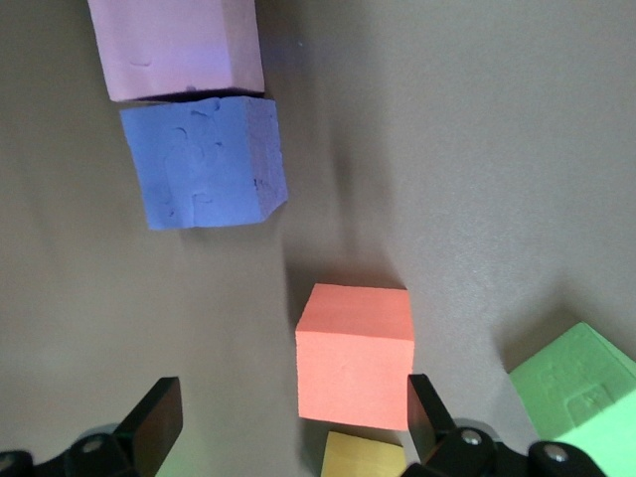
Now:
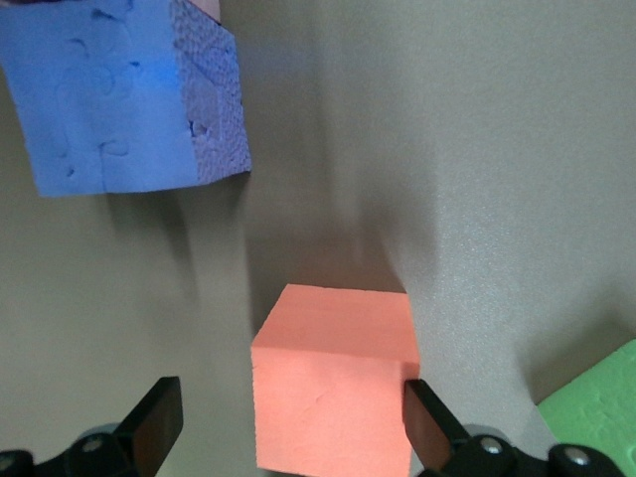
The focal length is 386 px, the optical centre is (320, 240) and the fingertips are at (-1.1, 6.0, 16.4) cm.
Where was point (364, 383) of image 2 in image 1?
[375, 356]
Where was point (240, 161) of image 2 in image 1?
[282, 196]
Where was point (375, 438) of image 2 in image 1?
[383, 394]
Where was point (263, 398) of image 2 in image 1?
[304, 367]
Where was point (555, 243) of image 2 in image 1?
[518, 252]
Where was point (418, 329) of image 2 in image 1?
[416, 316]
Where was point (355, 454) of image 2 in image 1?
[369, 406]
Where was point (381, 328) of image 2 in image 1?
[387, 316]
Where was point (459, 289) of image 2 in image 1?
[447, 286]
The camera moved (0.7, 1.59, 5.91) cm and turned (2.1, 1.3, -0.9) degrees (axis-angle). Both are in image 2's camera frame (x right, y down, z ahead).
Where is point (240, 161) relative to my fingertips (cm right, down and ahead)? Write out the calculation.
Same point in image 1: (282, 196)
Lens distortion: small
Corrected for the turn = (282, 196) rotated by (-2.1, -1.3, 0.9) degrees = (274, 210)
Disparity in y = 210 - 161 = 49 px
Pixels from centre = 210 - 240 = -30 px
Depth = (focal length × move down - pixels from centre × move ahead) / disparity = (386 × 1.59 - (-30) × 5.91) / 49 = (613.74 - (-177.3)) / 49 = 791.04 / 49 = 16.1 cm
Right of the camera = (x - centre x) × depth / focal length = (240 - 320) × 16.1 / 386 = -3.3 cm
Down from the camera = (y - centre y) × depth / focal length = (161 - 240) × 16.1 / 386 = -3.3 cm
Offset = (right, down, depth) - fingertips = (-3.3, -3.3, 16.1) - (-1.1, 6.0, 16.4) = (-2.2, -9.3, -0.3) cm
If I closed now, would that point be between the fingertips? no
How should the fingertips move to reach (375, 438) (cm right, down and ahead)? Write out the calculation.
Same point in image 1: (383, 394)
Lens distortion: small
Corrected for the turn = (383, 394) rotated by (-2.1, -1.3, 0.9) degrees = (372, 411)
Disparity in y = 411 - 438 = -27 px
Pixels from centre = 411 - 240 = 171 px
Depth = (focal length × move down - pixels from centre × move ahead) / disparity = (386 × 1.59 - 171 × 5.91) / (-27) = (613.74 - 1010.61) / (-27) = -396.87 / (-27) = 14.7 cm
Right of the camera = (x - centre x) × depth / focal length = (375 - 320) × 14.7 / 386 = 2.1 cm
Down from the camera = (y - centre y) × depth / focal length = (438 - 240) × 14.7 / 386 = 7.5 cm
Offset = (right, down, depth) - fingertips = (2.1, 7.5, 14.7) - (-1.1, 6.0, 16.4) = (3.2, 1.5, -1.7) cm
If I closed now, would that point be between the fingertips? maybe
